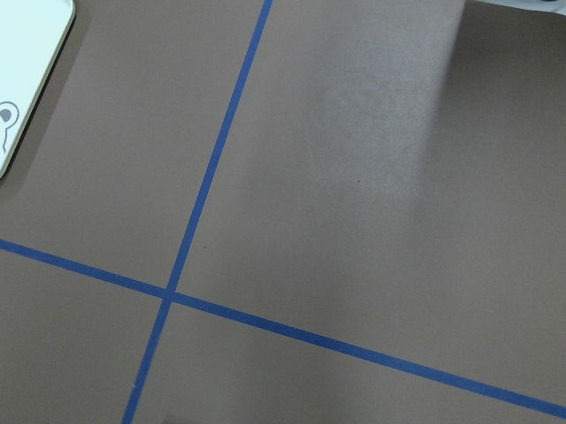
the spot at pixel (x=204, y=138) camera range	45.3 cm
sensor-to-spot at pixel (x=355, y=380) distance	38.8 cm
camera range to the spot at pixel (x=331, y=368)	39.2 cm
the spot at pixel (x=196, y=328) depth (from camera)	41.1 cm
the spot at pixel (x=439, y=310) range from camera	39.4 cm
